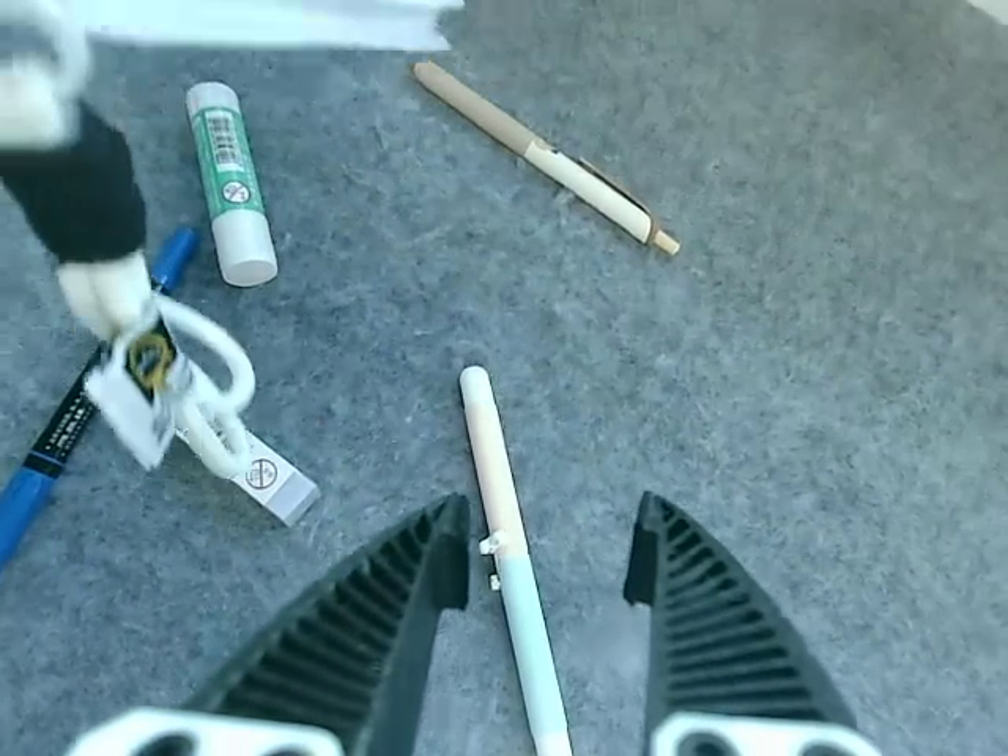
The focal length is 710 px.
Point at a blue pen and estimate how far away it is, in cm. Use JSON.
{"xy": [25, 495], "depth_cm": 22.0}
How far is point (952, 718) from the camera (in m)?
0.254
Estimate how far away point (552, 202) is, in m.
0.297
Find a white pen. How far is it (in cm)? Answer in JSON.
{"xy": [572, 174], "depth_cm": 30.0}
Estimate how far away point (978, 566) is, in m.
0.276
